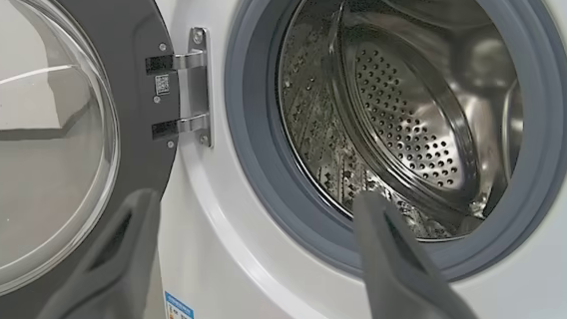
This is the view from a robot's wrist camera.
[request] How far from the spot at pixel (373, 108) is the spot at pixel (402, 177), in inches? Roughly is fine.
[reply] ~5 inches.
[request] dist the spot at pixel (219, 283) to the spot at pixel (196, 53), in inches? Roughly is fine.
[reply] ~12 inches.
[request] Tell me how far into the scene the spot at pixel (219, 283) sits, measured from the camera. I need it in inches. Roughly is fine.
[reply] ~25 inches.
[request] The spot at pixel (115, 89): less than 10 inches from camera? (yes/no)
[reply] No.
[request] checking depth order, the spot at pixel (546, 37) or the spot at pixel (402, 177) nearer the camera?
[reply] The spot at pixel (546, 37).
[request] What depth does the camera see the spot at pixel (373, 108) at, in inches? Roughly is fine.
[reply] ~34 inches.
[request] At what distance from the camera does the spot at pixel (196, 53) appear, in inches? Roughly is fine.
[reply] ~22 inches.
